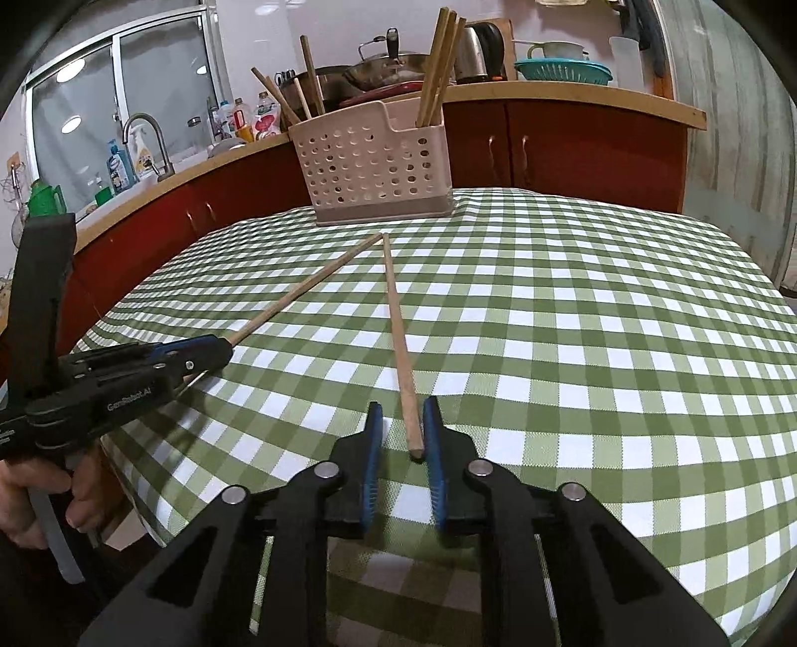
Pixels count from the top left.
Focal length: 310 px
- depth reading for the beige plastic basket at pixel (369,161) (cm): 30.3
